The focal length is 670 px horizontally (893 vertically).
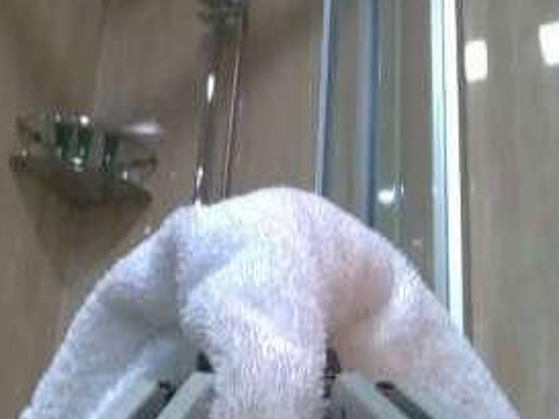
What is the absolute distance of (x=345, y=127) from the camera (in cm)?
78.1

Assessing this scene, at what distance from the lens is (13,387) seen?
4.288 ft

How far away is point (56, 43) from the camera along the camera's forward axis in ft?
4.781

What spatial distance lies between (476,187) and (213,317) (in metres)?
0.988

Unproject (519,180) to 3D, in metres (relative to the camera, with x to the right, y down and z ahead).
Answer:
(0.379, -0.036, 1.093)

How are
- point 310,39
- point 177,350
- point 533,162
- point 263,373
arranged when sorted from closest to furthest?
point 263,373, point 177,350, point 533,162, point 310,39

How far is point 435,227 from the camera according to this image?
3.581 ft

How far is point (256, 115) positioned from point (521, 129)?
50.1cm

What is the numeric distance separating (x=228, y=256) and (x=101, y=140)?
124.8 centimetres

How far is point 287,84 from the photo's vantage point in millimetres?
1338

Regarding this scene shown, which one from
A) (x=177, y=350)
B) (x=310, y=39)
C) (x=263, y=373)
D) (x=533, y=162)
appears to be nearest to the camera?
(x=263, y=373)

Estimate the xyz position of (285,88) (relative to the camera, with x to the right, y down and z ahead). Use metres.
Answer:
(0.010, -0.184, 1.339)

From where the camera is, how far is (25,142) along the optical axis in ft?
4.470

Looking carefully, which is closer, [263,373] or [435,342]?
[263,373]

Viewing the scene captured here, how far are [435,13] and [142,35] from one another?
2.278ft

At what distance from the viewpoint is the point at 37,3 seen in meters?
1.412

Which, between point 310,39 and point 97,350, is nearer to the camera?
point 97,350

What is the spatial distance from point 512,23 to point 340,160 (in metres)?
0.556

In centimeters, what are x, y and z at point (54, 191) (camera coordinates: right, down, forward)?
(-49.6, -3.1, 143.2)

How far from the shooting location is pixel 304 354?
0.184 meters

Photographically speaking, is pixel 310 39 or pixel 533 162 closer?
pixel 533 162

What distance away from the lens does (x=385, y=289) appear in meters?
0.223

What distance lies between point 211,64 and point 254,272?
1.247 metres
